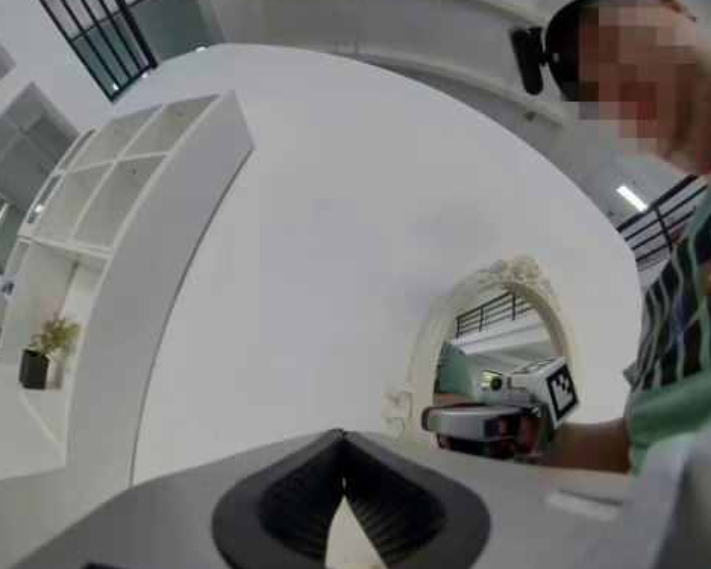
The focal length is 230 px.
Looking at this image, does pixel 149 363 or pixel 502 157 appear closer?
pixel 149 363

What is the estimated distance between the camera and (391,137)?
2.769 ft

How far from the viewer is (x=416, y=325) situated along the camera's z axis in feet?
1.913

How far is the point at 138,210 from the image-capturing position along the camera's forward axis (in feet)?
1.309

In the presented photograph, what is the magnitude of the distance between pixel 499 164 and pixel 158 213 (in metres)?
1.182

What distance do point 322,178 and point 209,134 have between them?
379 mm

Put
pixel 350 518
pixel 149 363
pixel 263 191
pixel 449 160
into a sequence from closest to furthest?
1. pixel 350 518
2. pixel 149 363
3. pixel 263 191
4. pixel 449 160

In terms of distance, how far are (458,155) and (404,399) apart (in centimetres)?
89.6

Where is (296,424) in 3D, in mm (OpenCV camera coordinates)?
(-142, 341, 482)

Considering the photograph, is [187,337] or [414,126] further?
[414,126]

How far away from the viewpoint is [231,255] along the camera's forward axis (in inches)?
24.96

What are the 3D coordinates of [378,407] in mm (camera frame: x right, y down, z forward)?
(60, 299, 509)

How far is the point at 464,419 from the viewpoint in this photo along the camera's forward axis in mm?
190

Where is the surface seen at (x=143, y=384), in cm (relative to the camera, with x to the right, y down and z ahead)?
(-61.4, 27.1, 46.0)

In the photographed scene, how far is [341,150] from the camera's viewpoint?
80.0 centimetres

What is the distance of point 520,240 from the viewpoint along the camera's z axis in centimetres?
69.9

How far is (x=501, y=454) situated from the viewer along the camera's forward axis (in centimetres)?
20.3

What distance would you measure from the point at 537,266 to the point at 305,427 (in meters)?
0.795

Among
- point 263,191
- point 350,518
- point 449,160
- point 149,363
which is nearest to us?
point 350,518

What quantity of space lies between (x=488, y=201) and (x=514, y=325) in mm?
4226

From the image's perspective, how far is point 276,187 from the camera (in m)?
0.730

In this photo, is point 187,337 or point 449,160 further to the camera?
point 449,160

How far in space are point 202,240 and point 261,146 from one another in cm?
45.2
